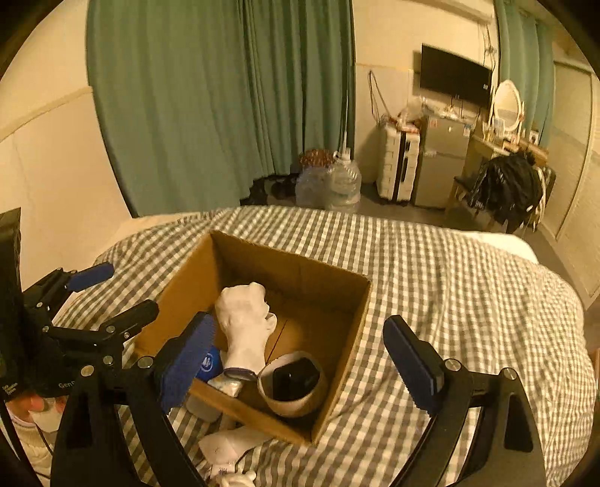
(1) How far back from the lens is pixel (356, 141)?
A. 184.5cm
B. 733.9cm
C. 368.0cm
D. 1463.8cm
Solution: A.
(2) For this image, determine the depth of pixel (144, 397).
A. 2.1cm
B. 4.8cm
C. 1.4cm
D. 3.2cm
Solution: B.
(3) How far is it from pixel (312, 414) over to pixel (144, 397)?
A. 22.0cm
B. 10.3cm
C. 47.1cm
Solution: A.
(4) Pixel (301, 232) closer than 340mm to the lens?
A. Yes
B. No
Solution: B.
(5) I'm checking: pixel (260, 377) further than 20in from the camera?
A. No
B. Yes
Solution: A.
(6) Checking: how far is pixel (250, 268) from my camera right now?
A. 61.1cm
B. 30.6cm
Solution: B.
